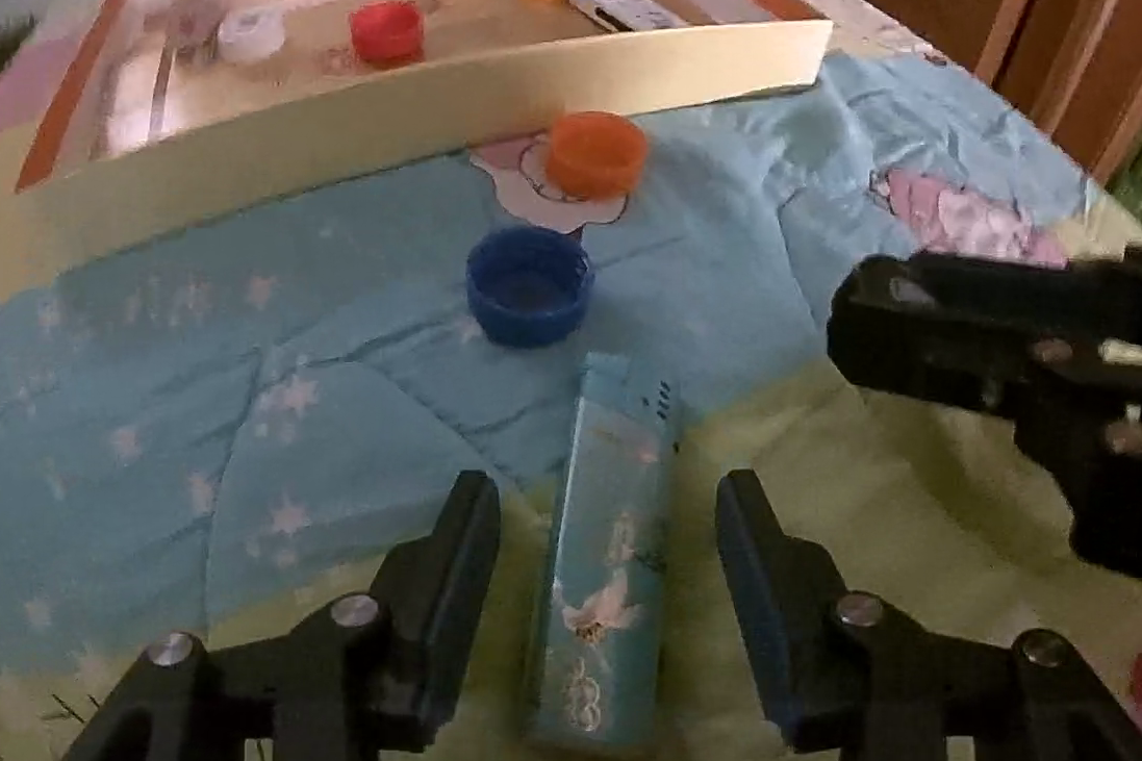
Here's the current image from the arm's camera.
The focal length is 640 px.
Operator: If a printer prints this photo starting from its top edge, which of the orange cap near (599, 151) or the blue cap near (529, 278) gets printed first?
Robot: the orange cap
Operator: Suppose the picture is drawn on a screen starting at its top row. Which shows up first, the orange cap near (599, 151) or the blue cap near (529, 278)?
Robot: the orange cap
